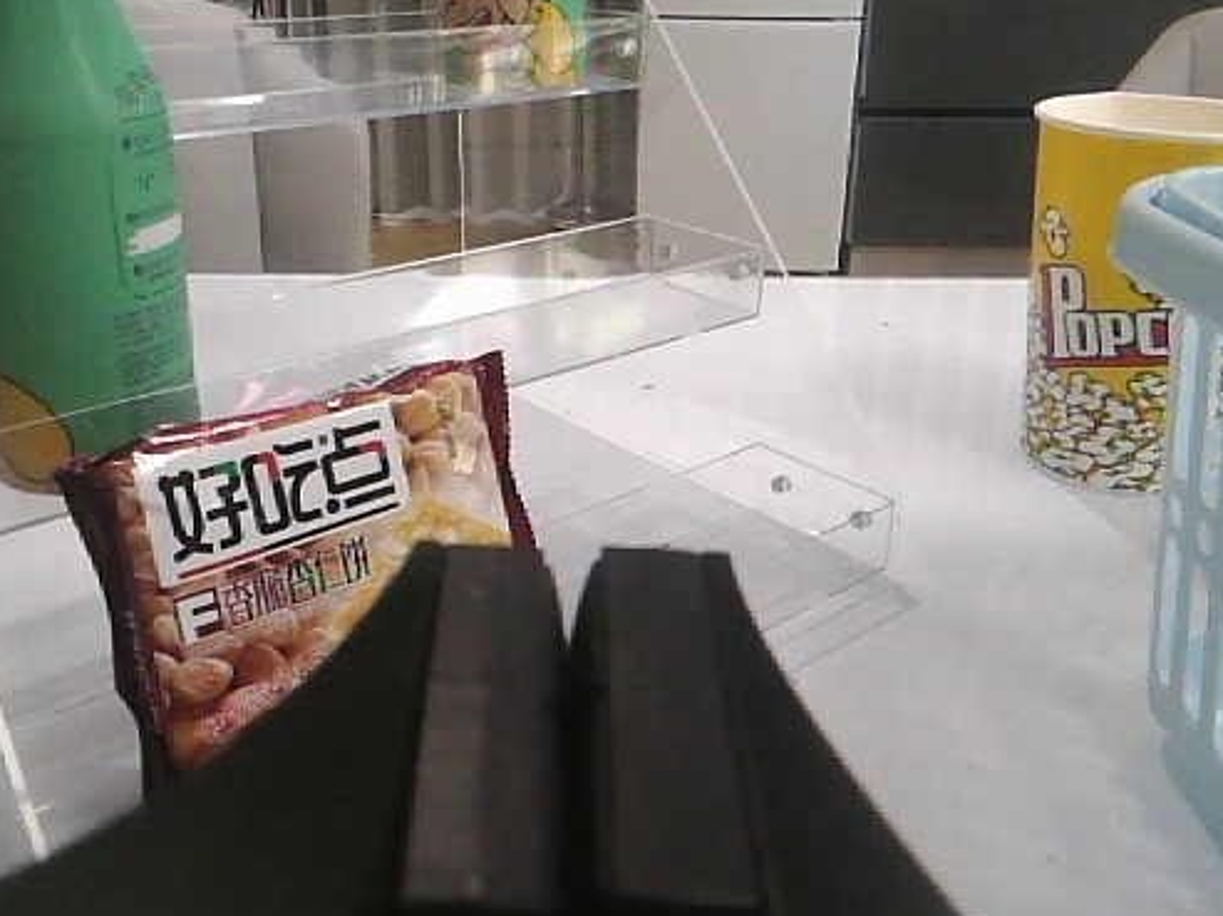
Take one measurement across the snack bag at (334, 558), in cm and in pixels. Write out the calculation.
Physical size ≈ 13.3 cm
Edge pixels: (113, 620), (522, 507)
Apparent size = √((522 - 113)² + (620 - 507)²) = 424 px
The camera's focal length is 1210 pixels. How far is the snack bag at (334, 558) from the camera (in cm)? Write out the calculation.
Depth = focal length × physical size / apparent size = 1210 × 13.3 / 424 = 38.0 cm
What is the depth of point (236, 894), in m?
0.07
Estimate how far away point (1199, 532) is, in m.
0.37
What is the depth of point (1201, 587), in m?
0.37
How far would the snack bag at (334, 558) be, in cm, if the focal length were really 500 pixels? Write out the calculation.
Depth = focal length × physical size / apparent size = 500 × 13.3 / 424 = 15.7 cm
